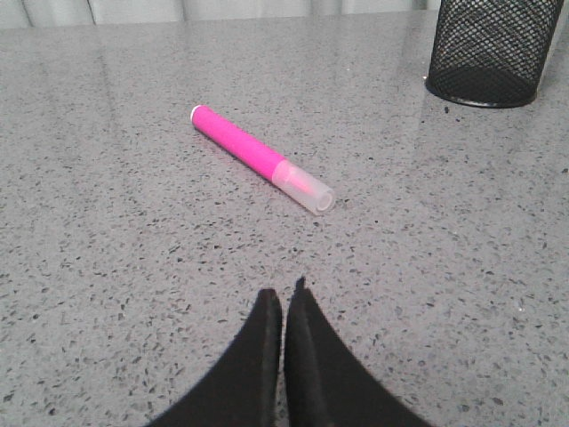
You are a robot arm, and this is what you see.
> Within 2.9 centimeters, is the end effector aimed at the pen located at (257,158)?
Yes.
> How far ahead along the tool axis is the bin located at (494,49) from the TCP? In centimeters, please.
22.1 centimeters.
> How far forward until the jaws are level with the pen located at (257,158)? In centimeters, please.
14.1 centimeters.
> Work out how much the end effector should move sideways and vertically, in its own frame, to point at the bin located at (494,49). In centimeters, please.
Right: 14.8 centimeters; up: 5.9 centimeters.
